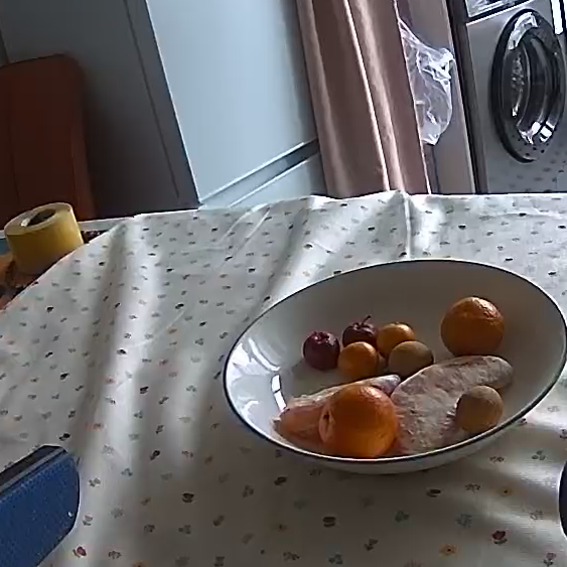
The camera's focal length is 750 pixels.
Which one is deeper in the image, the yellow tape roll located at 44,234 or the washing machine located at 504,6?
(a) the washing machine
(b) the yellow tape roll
a
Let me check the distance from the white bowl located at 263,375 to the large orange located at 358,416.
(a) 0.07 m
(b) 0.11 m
b
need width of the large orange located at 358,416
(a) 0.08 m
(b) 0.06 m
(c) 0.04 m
c
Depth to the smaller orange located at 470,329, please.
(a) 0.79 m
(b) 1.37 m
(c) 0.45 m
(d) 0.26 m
c
